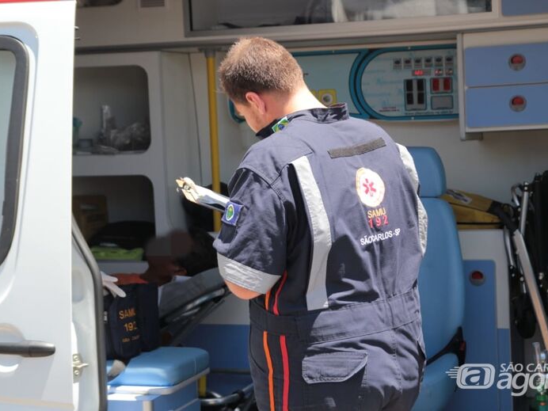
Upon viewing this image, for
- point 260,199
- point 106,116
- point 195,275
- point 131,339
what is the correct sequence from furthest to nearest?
1. point 106,116
2. point 195,275
3. point 131,339
4. point 260,199

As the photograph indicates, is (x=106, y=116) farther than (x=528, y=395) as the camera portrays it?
Yes

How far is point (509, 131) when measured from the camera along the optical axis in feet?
12.6

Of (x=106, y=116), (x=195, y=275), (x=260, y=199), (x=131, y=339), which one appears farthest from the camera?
(x=106, y=116)

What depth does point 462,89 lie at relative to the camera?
3.65 m

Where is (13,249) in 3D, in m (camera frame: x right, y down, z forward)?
(-0.60, 0.10, 1.96)

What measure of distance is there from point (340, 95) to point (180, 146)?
0.82 metres

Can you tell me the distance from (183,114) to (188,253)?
2.34ft

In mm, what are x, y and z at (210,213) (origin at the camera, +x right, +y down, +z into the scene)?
(-312, 39, 4139)

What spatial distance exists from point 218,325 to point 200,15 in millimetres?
1441

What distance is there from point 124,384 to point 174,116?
170 cm

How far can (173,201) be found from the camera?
4070 mm

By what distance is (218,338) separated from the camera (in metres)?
3.81

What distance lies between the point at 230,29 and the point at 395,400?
231 cm

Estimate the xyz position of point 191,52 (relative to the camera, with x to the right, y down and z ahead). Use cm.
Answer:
(-41, -76, 421)

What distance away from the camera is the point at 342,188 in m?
1.99

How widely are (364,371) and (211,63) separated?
2.35m

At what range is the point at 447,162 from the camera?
13.4ft

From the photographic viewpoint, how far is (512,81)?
3.57 m

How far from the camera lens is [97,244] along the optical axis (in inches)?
165

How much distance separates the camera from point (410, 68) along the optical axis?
3991mm

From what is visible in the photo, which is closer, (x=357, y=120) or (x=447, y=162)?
(x=357, y=120)
